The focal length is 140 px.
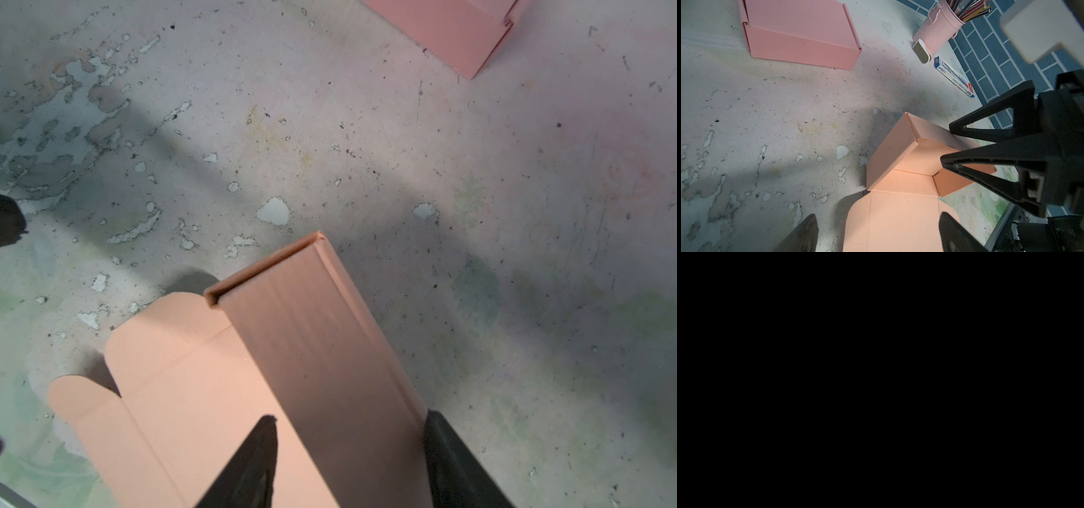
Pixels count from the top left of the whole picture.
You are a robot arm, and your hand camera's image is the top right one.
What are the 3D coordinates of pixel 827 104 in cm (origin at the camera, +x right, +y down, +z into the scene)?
(-7.9, -4.8, 22.2)

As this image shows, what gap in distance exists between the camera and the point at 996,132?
0.166 m

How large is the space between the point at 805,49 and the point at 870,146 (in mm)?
165

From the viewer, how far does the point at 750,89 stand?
176mm

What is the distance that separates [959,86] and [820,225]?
22.48 inches

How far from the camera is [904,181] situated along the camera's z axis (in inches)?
9.29

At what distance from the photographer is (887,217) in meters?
0.201

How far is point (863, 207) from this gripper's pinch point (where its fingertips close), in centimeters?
10.4

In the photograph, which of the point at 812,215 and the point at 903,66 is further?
the point at 903,66

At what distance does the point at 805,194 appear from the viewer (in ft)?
0.548

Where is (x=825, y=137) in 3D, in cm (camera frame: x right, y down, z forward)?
(-7.4, 0.1, 20.3)

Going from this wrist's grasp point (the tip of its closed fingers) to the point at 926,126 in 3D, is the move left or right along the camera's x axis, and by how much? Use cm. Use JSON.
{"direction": "right", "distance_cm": 5.5}

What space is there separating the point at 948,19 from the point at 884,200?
17.91 inches

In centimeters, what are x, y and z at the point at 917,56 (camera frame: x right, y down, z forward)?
(12.5, -23.2, 43.2)

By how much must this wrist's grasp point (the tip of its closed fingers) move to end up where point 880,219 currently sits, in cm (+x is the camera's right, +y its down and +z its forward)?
(0.6, 5.4, 10.1)

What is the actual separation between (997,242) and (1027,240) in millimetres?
84

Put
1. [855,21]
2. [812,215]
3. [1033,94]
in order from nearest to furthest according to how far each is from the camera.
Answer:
[812,215]
[1033,94]
[855,21]

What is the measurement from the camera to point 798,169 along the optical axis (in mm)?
173

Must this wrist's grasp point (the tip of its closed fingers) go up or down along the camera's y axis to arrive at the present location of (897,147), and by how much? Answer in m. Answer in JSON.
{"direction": "up", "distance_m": 0.041}

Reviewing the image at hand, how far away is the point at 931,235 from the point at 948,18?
476 millimetres

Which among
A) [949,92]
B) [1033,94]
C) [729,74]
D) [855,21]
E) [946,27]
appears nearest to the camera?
[1033,94]

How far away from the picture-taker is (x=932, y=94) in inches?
15.87

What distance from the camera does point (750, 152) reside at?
0.155 m

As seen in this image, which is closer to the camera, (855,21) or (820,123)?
(820,123)

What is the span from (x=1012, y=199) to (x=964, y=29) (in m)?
0.799

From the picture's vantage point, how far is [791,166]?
0.170 metres

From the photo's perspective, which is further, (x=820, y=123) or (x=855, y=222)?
(x=820, y=123)
